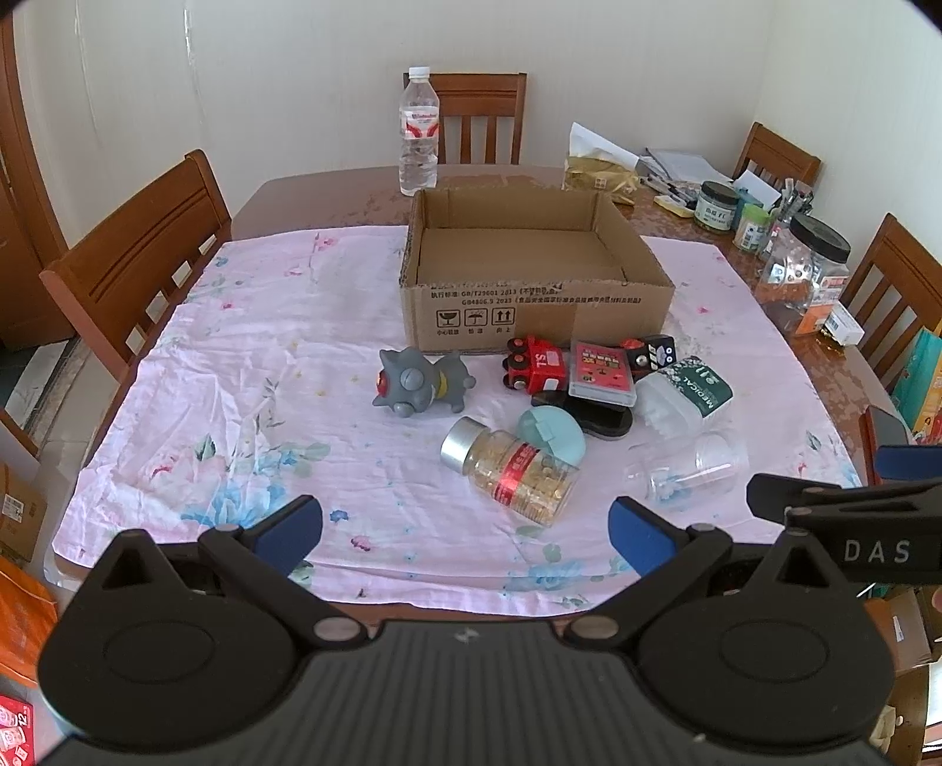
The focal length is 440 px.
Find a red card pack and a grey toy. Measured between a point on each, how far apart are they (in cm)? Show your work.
Red card pack: pixel (600, 376), depth ≈ 34.8 cm
Grey toy: pixel (410, 381), depth ≈ 32.1 cm
Difference in the image plane ≈ 15.1 cm
Depth difference = 34.8 - 32.1 = 2.7 cm
Total distance = √(difference in the image plane² + depth difference²) = √(15.1² + 2.7²) = 15.3 cm
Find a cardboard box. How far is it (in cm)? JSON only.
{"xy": [501, 264], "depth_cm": 49.6}
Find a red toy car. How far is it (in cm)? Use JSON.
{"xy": [534, 365], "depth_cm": 36.2}
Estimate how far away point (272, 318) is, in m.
0.44
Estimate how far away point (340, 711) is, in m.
0.04
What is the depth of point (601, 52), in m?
1.06
